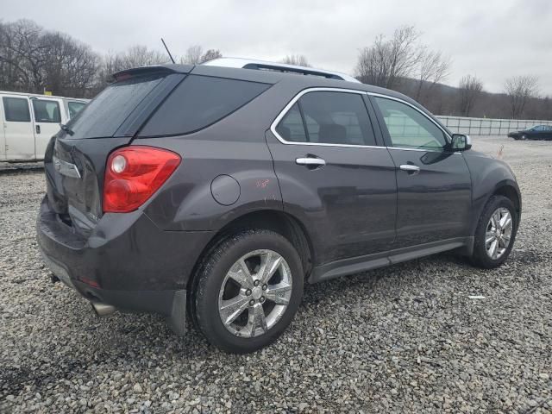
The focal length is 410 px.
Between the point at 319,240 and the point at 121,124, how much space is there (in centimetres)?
141

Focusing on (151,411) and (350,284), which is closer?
(151,411)

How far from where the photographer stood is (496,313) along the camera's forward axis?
3.17m

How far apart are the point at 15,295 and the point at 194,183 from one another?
83.0 inches

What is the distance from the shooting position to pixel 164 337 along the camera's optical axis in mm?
2709

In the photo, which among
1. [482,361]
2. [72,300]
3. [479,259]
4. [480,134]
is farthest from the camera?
[480,134]

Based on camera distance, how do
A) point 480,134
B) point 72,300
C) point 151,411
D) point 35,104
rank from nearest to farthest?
1. point 151,411
2. point 72,300
3. point 35,104
4. point 480,134

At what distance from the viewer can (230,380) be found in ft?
7.55

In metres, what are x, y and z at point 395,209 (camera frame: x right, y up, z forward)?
(0.91, -0.02, 3.12)

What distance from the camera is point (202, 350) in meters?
2.57

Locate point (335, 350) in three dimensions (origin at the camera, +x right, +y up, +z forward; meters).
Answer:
(0.38, -0.92, 2.62)

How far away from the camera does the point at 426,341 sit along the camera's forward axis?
274 centimetres

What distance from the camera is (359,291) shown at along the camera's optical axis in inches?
138

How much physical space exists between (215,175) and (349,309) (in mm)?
1619

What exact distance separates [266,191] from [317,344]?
1.09 meters

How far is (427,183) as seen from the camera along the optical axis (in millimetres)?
3348

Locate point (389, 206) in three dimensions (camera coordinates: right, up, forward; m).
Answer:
(0.85, 0.00, 3.08)

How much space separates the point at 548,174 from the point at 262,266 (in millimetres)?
13160

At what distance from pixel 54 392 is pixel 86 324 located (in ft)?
2.35

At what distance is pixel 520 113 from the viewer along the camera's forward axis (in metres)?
76.2

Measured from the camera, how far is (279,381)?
2.31m

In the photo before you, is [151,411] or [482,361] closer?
[151,411]

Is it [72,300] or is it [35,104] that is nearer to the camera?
[72,300]
